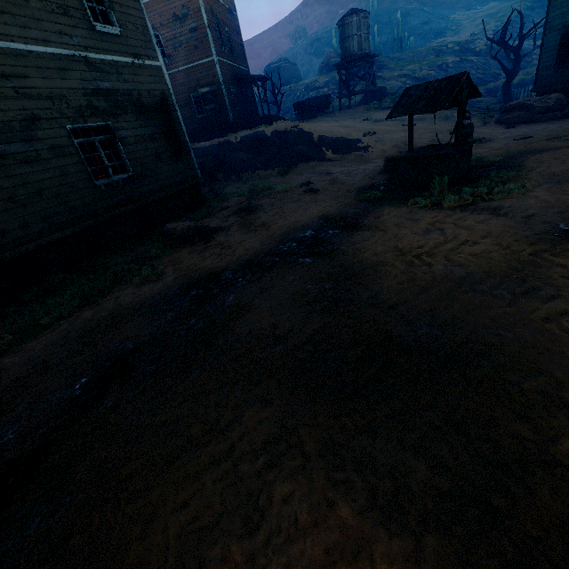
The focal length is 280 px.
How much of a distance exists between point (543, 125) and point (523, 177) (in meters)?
8.77

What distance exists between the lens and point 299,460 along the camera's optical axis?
211cm

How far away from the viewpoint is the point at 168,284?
18.1 feet

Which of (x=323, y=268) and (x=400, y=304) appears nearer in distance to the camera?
(x=400, y=304)

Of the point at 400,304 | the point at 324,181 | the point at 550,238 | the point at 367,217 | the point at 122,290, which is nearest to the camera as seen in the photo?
the point at 400,304

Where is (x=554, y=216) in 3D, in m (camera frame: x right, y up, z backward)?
(4.20, 1.06, -4.43)

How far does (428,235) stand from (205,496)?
4.93 m

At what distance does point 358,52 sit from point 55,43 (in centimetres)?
2359

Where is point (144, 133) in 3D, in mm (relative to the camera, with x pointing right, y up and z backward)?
(-4757, 5119, -9664)

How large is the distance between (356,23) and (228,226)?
24.6 meters

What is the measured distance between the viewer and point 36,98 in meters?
6.89

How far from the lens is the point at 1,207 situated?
632 centimetres

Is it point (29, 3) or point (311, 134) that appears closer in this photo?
point (29, 3)

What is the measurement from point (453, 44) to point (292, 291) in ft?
167

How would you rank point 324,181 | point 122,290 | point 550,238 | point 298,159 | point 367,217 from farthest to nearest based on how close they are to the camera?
point 298,159
point 324,181
point 367,217
point 122,290
point 550,238

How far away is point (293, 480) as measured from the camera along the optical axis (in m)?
2.01

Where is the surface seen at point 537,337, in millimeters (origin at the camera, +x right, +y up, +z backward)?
(2250, -471, -2531)

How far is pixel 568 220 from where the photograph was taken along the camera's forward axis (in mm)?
4211

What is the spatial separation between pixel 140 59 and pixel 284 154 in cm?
812

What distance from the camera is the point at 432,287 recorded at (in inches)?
142

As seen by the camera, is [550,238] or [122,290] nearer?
[550,238]

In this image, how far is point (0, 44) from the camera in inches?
247

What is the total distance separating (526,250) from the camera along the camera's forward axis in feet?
12.3
